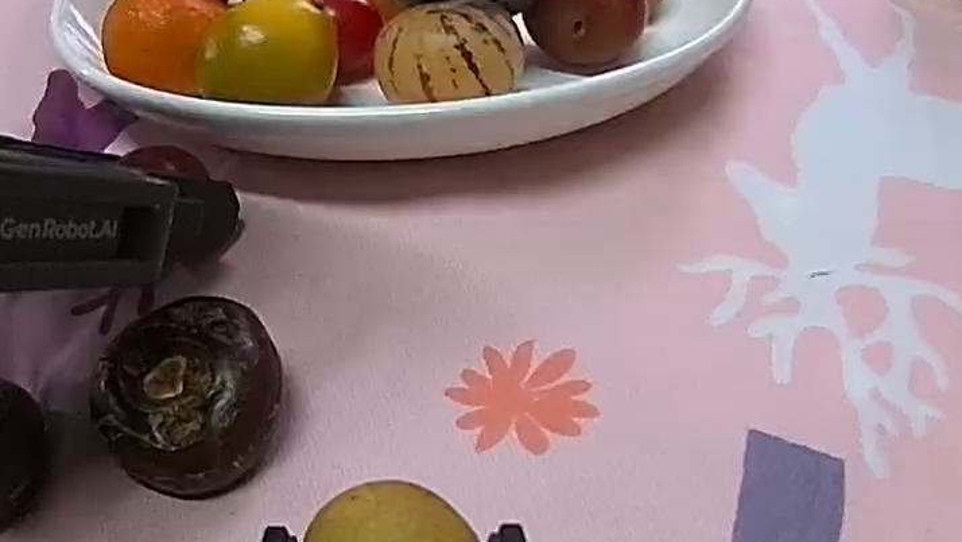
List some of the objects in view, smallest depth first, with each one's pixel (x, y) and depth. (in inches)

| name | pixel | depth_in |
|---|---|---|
| dark brown round fruit | [187, 399] | 6.4 |
| striped beige fruit | [456, 50] | 8.1 |

